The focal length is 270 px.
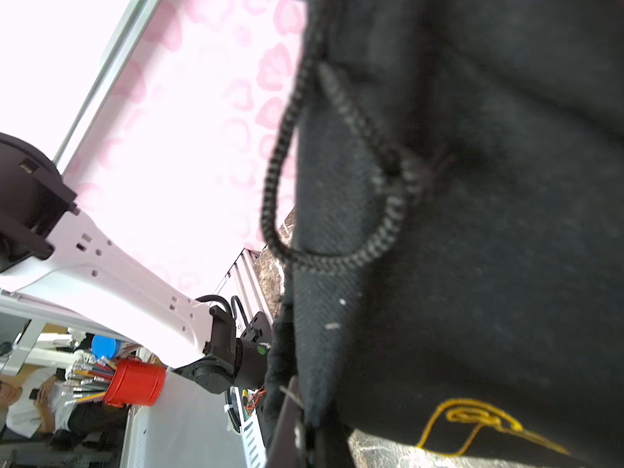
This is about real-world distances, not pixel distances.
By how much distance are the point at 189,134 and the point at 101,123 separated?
5.75 inches

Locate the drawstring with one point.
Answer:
(340,259)

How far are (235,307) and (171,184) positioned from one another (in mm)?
278

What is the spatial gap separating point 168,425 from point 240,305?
308 mm

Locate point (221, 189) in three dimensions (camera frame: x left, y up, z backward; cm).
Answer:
(20.6, 9.5, -61.7)

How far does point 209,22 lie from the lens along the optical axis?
48.7cm

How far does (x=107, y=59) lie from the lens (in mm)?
422

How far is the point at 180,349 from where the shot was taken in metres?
0.321

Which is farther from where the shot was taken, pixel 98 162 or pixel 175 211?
pixel 175 211

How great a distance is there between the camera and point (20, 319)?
613 mm

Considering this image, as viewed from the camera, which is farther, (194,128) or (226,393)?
(194,128)

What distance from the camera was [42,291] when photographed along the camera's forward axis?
0.223 meters

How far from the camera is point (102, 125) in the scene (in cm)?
48.5

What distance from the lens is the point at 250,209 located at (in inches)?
26.07

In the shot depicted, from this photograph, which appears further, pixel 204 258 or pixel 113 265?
pixel 204 258

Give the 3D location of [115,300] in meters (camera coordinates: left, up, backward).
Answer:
(0.190, -0.060, -0.260)

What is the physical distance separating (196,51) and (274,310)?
0.465m

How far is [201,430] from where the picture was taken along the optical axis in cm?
49.3
